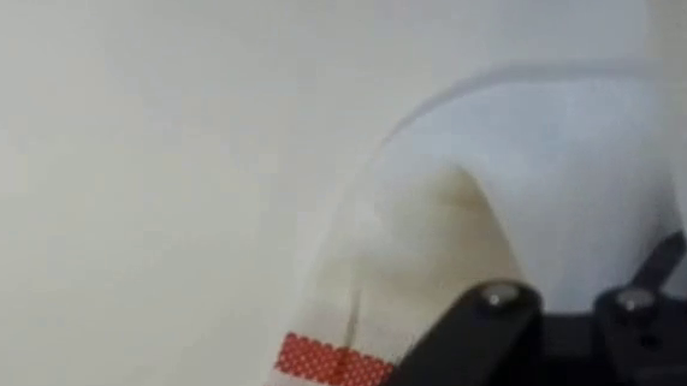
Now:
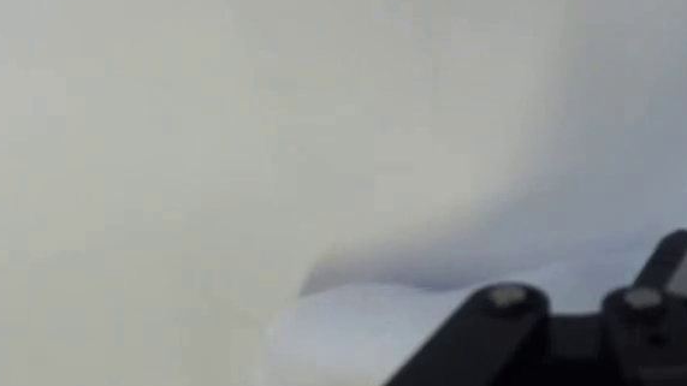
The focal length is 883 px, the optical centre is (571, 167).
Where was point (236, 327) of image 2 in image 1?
out of view
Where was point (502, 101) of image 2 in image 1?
[352, 219]
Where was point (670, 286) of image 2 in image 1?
on the gripper
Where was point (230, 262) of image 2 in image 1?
[13, 305]
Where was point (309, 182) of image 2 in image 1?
[131, 246]
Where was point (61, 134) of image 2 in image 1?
out of view
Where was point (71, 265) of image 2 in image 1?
out of view
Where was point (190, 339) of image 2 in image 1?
out of view
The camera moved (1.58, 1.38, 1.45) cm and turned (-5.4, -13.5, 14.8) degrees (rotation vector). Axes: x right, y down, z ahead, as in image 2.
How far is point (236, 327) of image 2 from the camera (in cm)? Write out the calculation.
Match in image 1: out of view, so can't triangulate
Depth by eye ≈ 22.6 cm
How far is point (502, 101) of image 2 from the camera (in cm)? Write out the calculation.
Match in image 1: (352, 219)
Lens distortion: small
With the camera's turn undone = (352, 219) rotated by (5.4, 13.5, -14.8) degrees = (572, 162)
Parallax in x = 572 - 502 = 70 px
Pixels from centre = 572 - 571 = 1 px
Depth = (focal length · move right - pixels from centre · move ahead) / parallax = (883 · 1.58 - 1 · 1.45) / 70 = (1395.14 - 1.45) / 70 = 1393.69 / 70 = 19.9 cm
